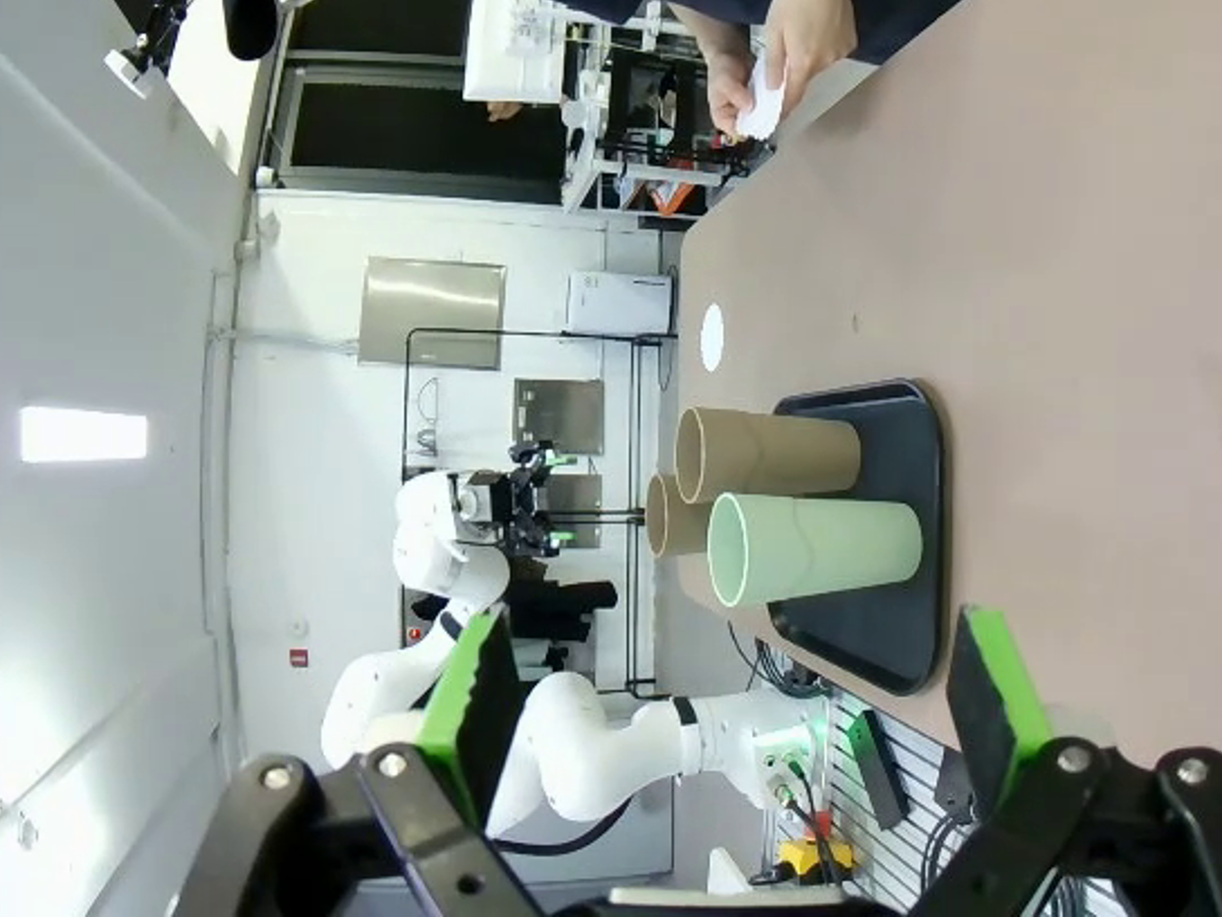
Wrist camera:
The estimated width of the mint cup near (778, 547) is 7.3 centimetres.
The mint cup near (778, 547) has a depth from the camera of 58.2 centimetres.
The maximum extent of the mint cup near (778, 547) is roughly 17.4 centimetres.
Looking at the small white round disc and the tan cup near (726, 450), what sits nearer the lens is the tan cup.
